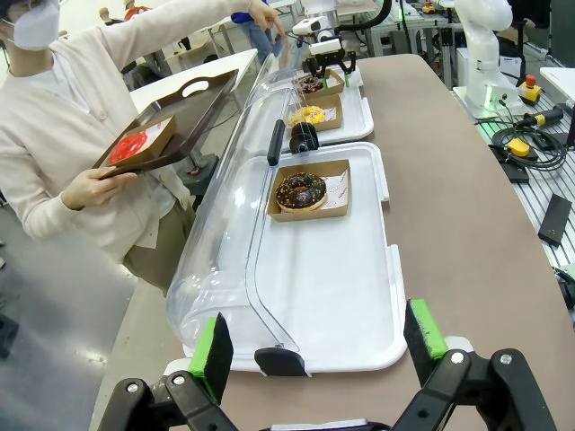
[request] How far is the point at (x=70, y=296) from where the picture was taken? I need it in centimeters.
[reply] Maybe 190.7 centimeters.
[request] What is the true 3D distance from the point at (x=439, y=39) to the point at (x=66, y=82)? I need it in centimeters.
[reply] They're about 258.2 centimeters apart.
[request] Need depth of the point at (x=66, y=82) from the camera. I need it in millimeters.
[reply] It's about 502 millimeters away.
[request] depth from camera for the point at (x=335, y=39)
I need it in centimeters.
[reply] I'd estimate 72.1 centimeters.
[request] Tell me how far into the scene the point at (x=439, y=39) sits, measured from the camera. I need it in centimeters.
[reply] The point at (x=439, y=39) sits about 210.8 centimeters away.
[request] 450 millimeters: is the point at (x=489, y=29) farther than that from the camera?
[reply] yes
